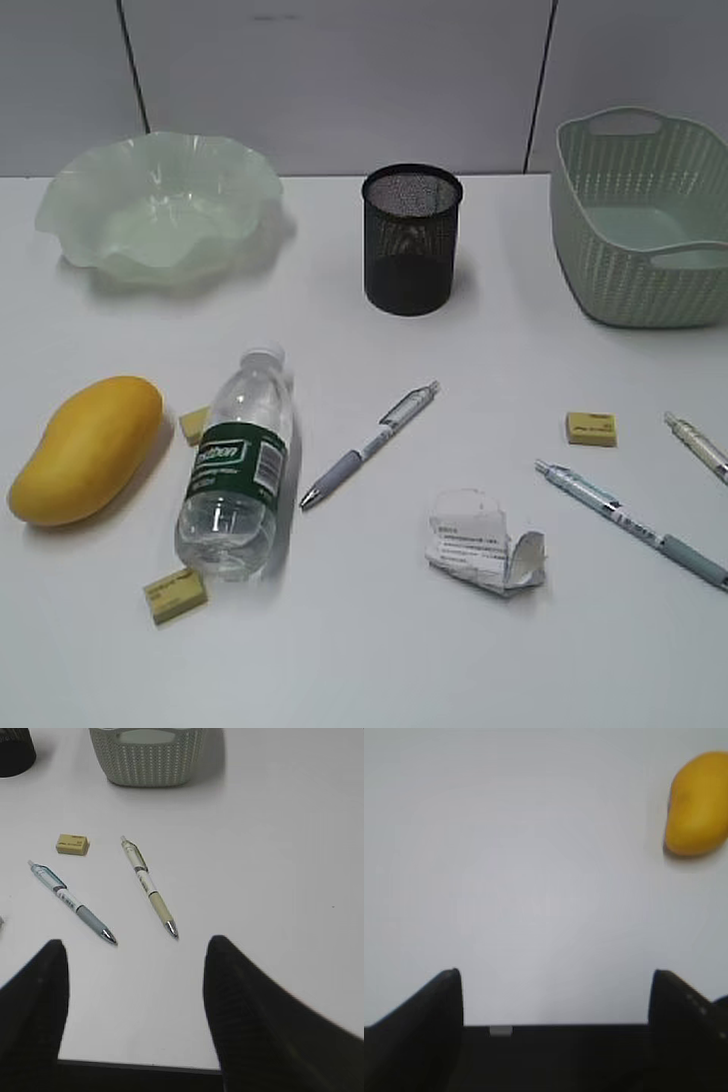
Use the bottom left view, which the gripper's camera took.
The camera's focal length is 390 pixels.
check: width of the eraser at column 72, row 843 < 5.3 centimetres? True or false?
=> True
Roughly how long would you say the eraser at column 72, row 843 is in cm? Leave out the unit.
=> 3.7
Now find how far the basket at column 147, row 747 is from the eraser at column 72, row 843. Give it in cm. Leave out the unit.
=> 14.0
